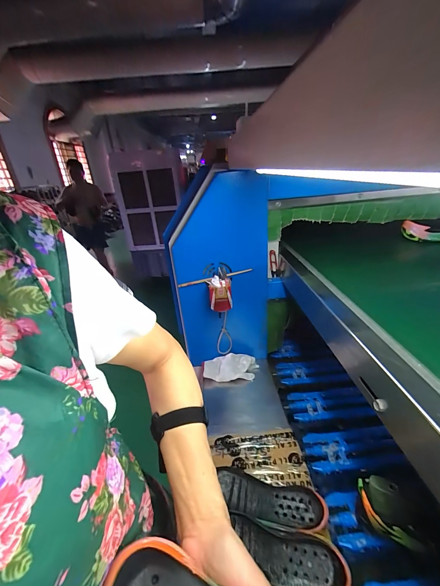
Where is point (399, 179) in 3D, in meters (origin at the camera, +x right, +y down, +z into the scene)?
(0.487, -0.310, 0.698)

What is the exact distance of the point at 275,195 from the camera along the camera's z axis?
0.700m

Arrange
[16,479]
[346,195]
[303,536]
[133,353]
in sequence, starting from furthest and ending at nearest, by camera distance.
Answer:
[346,195] → [303,536] → [133,353] → [16,479]

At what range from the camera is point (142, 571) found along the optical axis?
228 millimetres

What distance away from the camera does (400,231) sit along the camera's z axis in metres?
0.813

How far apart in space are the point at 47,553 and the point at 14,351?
0.378ft

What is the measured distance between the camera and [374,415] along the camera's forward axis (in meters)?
0.733

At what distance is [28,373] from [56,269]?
0.070 metres

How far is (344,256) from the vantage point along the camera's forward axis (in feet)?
2.815

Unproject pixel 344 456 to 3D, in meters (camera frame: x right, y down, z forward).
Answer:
(0.308, 0.405, 0.637)

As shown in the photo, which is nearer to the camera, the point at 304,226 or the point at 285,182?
the point at 285,182

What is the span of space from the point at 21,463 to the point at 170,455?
0.209 metres

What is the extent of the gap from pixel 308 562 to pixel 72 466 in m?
0.488

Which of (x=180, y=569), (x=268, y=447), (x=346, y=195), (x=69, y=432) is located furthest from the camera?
(x=346, y=195)

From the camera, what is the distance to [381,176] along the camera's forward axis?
67.8 cm

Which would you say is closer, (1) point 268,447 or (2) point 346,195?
(1) point 268,447

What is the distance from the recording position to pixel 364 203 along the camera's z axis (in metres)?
0.745

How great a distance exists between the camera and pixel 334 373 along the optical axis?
0.873 meters

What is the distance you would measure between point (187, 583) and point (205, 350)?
66.0 centimetres

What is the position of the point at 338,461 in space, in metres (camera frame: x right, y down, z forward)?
(0.291, 0.414, 0.631)

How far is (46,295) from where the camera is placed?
0.169 metres

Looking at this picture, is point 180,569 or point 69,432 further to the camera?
point 180,569
